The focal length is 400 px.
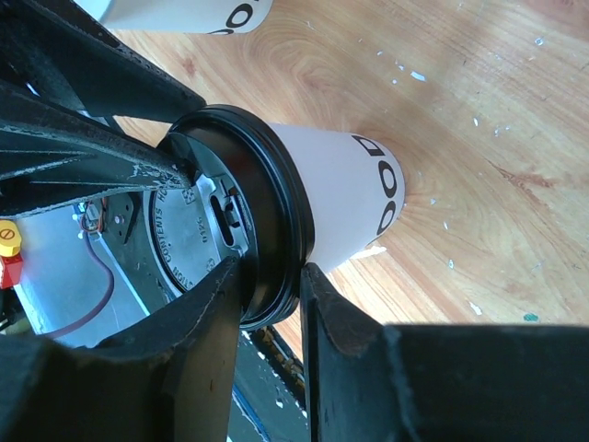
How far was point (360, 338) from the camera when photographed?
0.249 feet

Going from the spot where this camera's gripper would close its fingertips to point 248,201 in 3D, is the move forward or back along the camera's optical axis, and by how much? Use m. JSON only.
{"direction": "back", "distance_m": 0.022}

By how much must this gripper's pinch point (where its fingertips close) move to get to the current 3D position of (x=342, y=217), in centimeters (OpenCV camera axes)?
(2.8, -1.8, 0.9)

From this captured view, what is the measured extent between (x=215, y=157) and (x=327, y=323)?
0.232 ft

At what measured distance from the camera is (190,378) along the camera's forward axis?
7.2cm

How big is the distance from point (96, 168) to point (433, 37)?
6.63 inches

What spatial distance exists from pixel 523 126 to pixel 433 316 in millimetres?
111

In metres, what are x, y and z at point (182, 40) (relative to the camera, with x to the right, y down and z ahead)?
(-0.092, -0.149, 0.322)

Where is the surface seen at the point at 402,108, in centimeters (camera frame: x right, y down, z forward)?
(5.8, -6.1, 21.4)

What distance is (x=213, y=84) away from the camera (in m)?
0.309

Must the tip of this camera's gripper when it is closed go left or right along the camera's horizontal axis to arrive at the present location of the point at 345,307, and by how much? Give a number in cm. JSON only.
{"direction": "right", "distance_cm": 2.1}

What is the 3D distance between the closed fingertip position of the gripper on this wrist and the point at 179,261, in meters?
0.042

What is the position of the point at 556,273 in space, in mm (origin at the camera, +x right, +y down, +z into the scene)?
(120, 24, 183)

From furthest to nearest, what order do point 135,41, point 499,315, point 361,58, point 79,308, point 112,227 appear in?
point 79,308 > point 112,227 > point 135,41 > point 361,58 > point 499,315

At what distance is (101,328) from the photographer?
0.554 metres

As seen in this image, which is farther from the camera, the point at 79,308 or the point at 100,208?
the point at 79,308

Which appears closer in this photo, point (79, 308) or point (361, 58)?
point (361, 58)

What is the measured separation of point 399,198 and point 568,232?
77mm

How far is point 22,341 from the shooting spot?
0.109 feet

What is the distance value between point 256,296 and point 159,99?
0.090m

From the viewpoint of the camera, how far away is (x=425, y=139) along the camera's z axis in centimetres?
21.0

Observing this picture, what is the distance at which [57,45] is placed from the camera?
13.9cm

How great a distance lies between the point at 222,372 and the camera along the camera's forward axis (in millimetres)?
104

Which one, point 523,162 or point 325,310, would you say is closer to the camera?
point 325,310

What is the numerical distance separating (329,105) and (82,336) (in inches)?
22.35

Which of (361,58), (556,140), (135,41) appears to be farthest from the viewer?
(135,41)

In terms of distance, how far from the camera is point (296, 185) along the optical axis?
134mm
